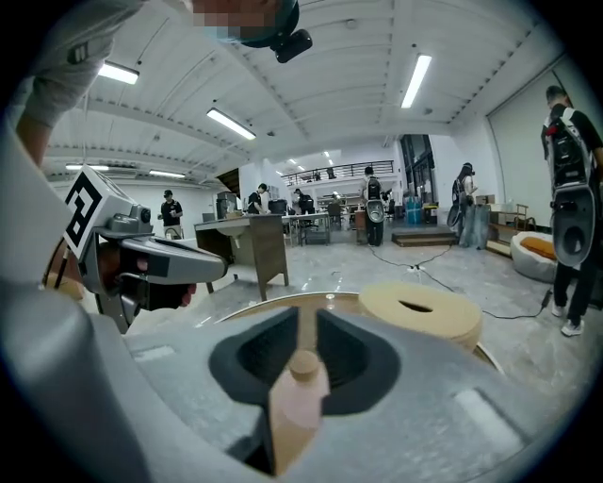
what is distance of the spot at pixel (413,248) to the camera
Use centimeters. 244.2 cm
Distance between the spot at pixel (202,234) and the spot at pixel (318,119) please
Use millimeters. 3467 mm
